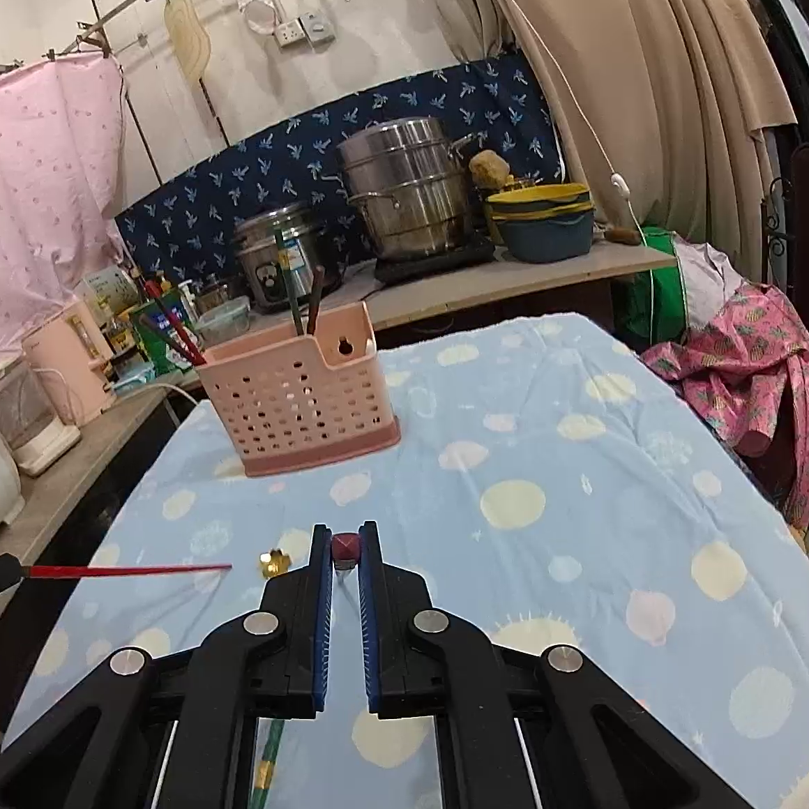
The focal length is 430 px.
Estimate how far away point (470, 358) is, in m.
0.577
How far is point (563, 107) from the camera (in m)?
0.815
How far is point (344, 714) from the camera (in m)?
0.230
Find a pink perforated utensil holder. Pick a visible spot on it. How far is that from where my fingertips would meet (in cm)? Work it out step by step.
Where the fingertips would meet: at (350, 550), depth: about 12.9 cm
Pink perforated utensil holder: at (295, 402), depth: about 44.0 cm
Forward = object depth - fingertip depth = 44.0 - 12.9 = 31.1 cm
Right of the fingertips: about -5.4 cm
Down from the fingertips: about -6.7 cm
Total distance = sqrt(forward^2 + right^2 + down^2) = sqrt(31.1^2 + (-5.4)^2 + (-6.7)^2) = 32.3 cm
